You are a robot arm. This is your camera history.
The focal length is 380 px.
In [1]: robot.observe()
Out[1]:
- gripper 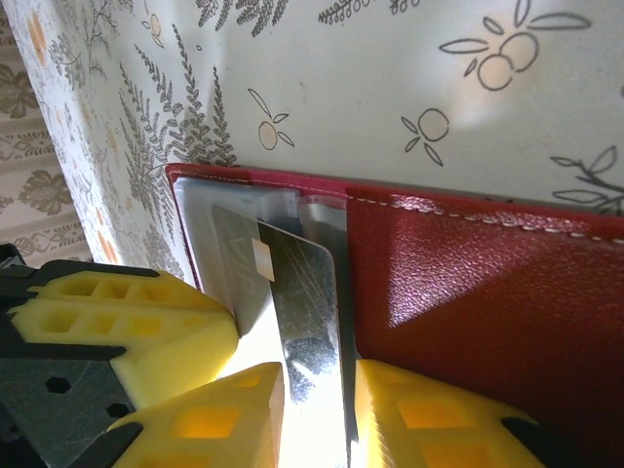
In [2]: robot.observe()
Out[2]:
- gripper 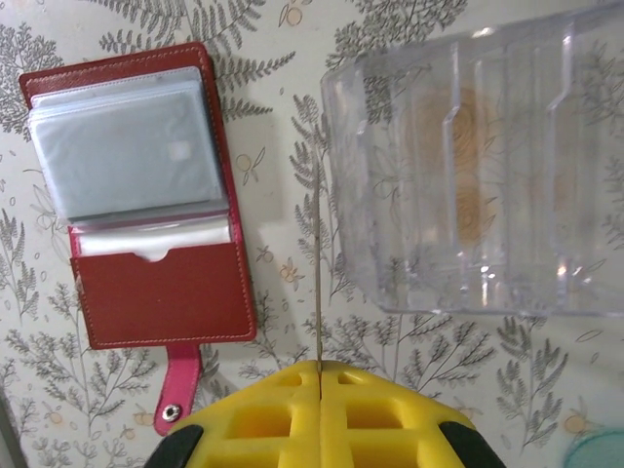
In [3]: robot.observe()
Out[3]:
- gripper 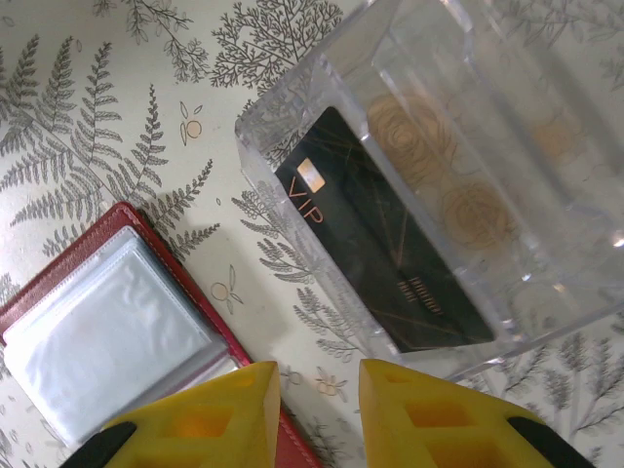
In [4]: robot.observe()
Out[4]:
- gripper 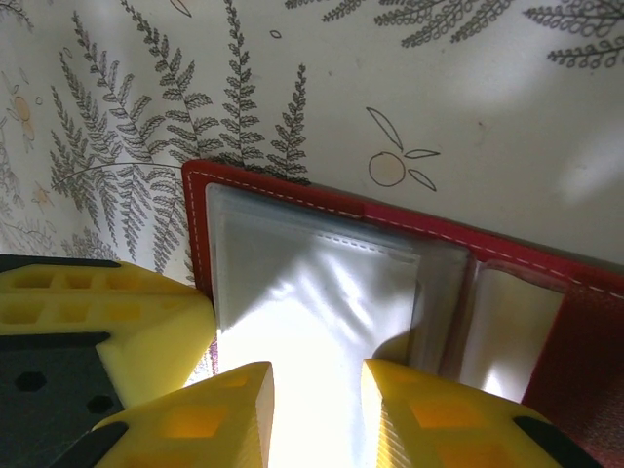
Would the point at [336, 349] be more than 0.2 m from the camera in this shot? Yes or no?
no
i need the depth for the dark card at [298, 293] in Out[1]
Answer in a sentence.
From where the picture was taken, the dark card at [298, 293] in Out[1] is about 0.099 m away.
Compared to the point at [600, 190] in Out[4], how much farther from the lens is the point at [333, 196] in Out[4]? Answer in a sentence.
Behind the point at [600, 190] in Out[4], at a greater camera distance, sits the point at [333, 196] in Out[4], by 0.029 m.
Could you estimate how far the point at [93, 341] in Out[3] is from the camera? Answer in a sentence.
The distance between the lens and the point at [93, 341] in Out[3] is 0.174 m.
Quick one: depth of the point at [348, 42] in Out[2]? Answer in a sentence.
The point at [348, 42] in Out[2] lies at roughly 0.177 m from the camera.
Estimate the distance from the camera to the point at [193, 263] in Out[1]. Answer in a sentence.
The point at [193, 263] in Out[1] sits 0.151 m from the camera.
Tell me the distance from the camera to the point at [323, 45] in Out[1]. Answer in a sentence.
From the look of it, the point at [323, 45] in Out[1] is 0.078 m from the camera.
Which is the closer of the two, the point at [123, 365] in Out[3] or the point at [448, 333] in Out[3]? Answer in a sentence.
Of the point at [123, 365] in Out[3] and the point at [448, 333] in Out[3], the shallower in depth is the point at [448, 333] in Out[3].
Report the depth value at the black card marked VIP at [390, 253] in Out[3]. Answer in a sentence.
The camera sees the black card marked VIP at [390, 253] in Out[3] at a depth of 0.120 m.
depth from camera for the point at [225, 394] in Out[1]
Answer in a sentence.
The point at [225, 394] in Out[1] is at a depth of 0.073 m.
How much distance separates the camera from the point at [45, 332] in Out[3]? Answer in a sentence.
The distance from the camera to the point at [45, 332] in Out[3] is 0.179 m.
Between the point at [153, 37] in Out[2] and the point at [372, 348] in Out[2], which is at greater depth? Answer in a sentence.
Measured from the camera, the farther of the point at [153, 37] in Out[2] and the point at [372, 348] in Out[2] is the point at [372, 348] in Out[2].
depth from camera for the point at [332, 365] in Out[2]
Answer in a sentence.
The estimated depth of the point at [332, 365] in Out[2] from the camera is 0.086 m.
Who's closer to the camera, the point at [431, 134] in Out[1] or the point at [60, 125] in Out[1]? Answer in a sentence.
Of the point at [431, 134] in Out[1] and the point at [60, 125] in Out[1], the shallower in depth is the point at [431, 134] in Out[1].
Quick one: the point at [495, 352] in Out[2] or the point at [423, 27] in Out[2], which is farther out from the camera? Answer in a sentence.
Of the point at [423, 27] in Out[2] and the point at [495, 352] in Out[2], the one with the larger depth is the point at [495, 352] in Out[2].
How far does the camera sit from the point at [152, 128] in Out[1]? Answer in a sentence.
Measured from the camera, the point at [152, 128] in Out[1] is 0.175 m away.
